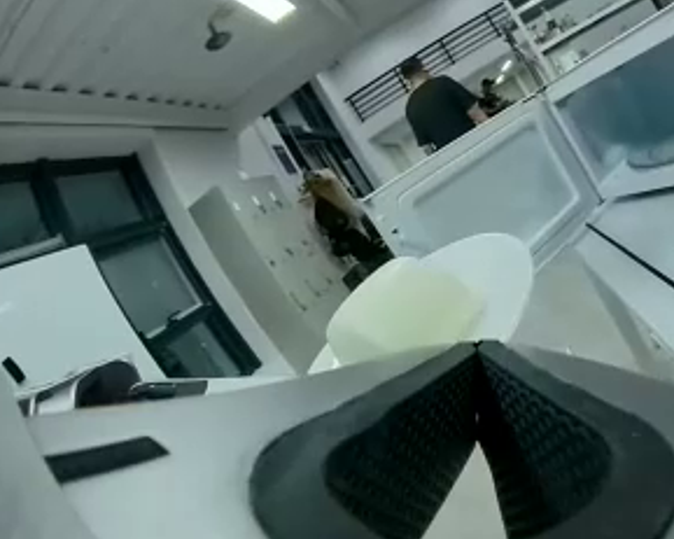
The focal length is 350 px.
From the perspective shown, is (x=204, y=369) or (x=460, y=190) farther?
(x=204, y=369)

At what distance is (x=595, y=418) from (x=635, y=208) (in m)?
0.547

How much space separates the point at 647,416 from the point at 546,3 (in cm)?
353.2

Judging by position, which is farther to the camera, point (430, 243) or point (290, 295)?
point (290, 295)

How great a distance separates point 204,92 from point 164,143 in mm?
675

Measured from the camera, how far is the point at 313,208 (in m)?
4.266

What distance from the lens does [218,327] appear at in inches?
129.01

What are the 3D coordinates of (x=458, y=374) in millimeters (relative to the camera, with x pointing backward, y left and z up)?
(-99, -33, -31)

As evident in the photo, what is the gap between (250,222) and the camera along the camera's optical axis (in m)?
3.004

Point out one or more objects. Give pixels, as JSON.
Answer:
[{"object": "plate", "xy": [502, 271]}]

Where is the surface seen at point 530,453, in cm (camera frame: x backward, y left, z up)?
(-8.1, -4.5, -5.1)

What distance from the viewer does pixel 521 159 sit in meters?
0.477

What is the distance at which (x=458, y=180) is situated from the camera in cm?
46.8

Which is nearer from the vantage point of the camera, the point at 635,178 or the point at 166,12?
the point at 635,178

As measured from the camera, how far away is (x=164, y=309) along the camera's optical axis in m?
2.986

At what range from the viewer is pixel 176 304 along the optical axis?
10.132 ft

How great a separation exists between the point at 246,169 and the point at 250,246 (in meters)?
1.443

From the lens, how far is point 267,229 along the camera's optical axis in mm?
3154
